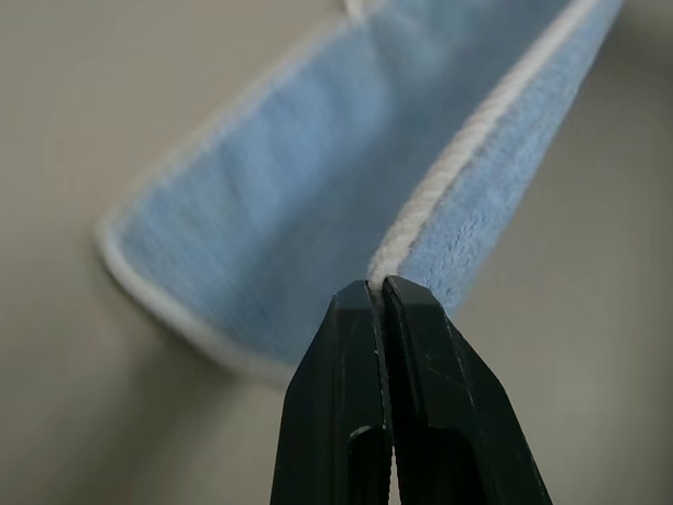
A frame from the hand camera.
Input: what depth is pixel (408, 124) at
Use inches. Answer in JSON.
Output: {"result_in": 9.6}
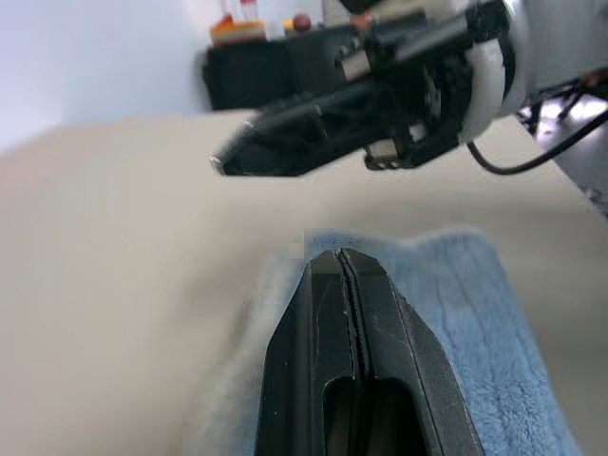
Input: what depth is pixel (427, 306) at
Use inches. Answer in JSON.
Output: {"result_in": 7.3}
